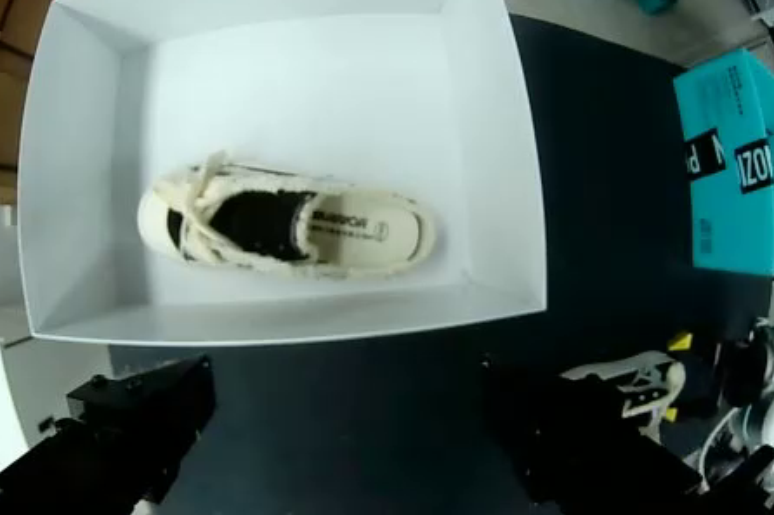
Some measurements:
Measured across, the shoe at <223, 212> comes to 7 centimetres.
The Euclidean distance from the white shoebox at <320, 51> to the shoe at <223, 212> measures 19 centimetres.
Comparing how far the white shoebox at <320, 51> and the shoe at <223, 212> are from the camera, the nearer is the shoe.
